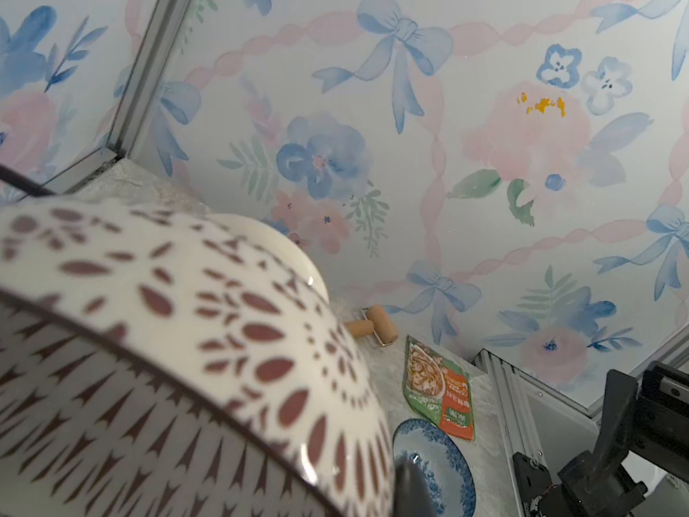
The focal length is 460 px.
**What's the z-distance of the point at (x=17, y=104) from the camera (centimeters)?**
48.2 cm

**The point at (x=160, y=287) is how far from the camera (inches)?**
2.7 in

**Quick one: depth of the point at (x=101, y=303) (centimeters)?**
6.4 cm

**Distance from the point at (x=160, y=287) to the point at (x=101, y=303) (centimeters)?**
0.8 cm

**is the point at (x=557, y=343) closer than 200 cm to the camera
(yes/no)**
yes

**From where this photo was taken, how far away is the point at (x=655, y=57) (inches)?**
23.9 in

